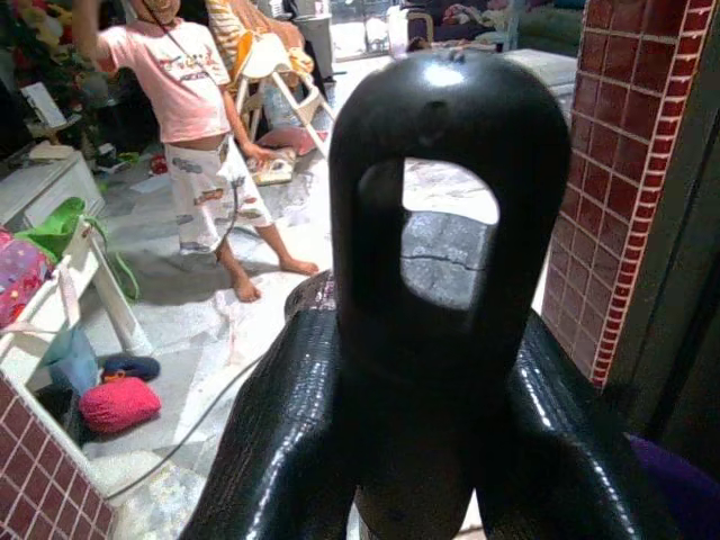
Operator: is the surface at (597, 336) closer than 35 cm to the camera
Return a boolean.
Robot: False
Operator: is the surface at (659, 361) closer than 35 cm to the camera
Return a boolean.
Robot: False
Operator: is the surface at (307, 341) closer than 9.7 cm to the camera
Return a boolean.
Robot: True
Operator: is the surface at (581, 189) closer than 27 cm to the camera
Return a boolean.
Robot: False
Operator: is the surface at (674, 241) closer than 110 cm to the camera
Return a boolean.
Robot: True
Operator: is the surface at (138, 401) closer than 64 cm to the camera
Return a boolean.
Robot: False
